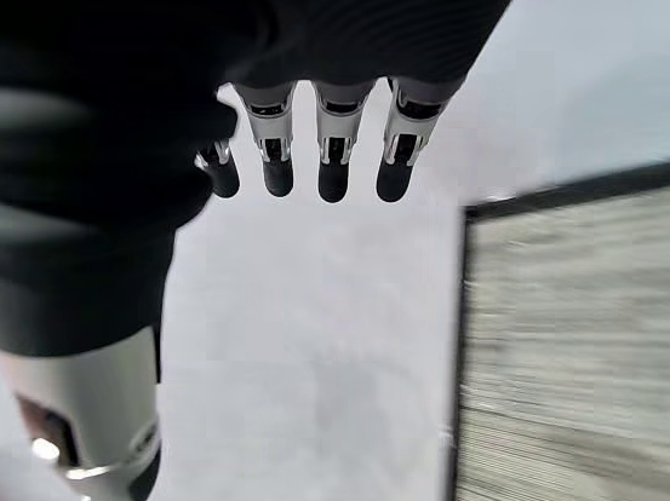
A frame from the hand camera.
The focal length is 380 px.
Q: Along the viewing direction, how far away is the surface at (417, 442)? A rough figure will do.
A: 59 cm.
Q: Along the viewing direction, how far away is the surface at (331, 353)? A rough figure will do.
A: 50 cm.
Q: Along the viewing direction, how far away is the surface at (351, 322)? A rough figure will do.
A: 54 cm.
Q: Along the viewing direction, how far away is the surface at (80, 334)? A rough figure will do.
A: 6 cm.
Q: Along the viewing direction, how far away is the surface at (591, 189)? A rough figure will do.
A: 68 cm.
